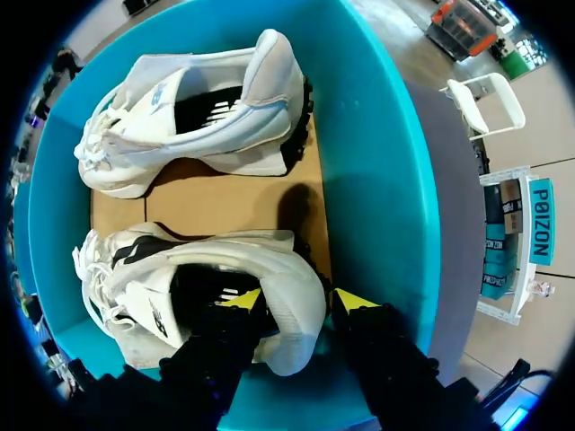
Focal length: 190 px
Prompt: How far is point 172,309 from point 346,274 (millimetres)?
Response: Somewhere around 130 mm.

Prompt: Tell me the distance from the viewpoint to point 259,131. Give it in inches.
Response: I'd say 4.2 in.

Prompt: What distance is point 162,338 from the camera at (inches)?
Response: Roughly 3.1 in.

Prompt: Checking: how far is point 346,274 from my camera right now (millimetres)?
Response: About 149 mm.

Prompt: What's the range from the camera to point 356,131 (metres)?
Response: Roughly 0.100 m from the viewpoint.

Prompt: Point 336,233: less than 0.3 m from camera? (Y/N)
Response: Y

